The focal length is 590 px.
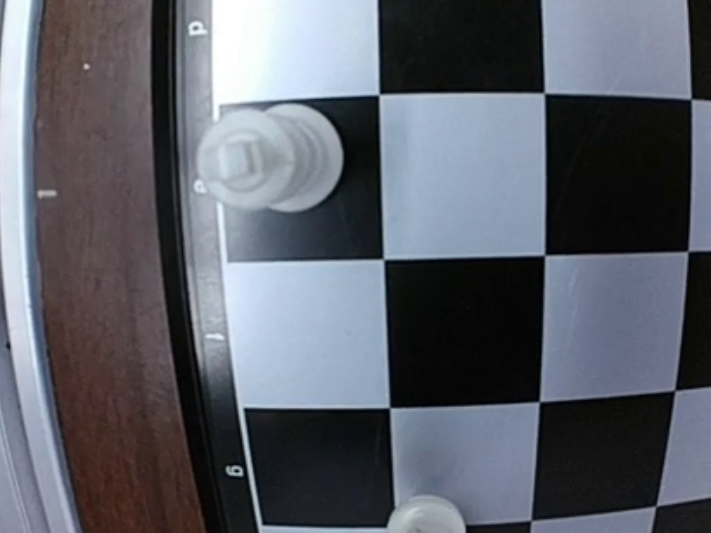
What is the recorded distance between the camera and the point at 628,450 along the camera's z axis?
0.12 metres

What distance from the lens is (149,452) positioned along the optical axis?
5.81 inches

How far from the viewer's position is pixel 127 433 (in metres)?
0.15

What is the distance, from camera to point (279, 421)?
123 mm

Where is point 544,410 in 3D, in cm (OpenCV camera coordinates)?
(3.9, 3.1, 11.7)

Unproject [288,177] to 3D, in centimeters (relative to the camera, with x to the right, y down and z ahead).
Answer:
(-0.9, -1.1, 7.4)

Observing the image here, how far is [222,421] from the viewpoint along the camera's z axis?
0.12 m

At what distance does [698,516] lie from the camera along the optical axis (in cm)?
12.0

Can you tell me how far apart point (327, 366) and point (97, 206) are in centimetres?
6.9

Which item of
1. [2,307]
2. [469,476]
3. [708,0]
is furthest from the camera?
[2,307]

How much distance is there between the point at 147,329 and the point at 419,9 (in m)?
0.10

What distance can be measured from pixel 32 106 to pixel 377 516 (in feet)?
0.43

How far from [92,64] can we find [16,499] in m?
0.13

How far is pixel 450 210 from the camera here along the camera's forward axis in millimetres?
110

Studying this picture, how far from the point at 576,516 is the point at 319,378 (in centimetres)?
6.9

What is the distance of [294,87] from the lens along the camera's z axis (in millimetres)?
108

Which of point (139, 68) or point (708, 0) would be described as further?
point (139, 68)

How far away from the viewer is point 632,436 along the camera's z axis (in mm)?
117

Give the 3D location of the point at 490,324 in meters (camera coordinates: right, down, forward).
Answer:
(0.027, 0.012, 0.114)

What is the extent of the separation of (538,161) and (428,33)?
0.106 feet

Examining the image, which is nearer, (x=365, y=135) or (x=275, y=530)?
(x=365, y=135)

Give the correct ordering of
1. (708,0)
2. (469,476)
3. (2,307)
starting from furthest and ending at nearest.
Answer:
(2,307)
(469,476)
(708,0)

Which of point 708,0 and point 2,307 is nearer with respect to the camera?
point 708,0
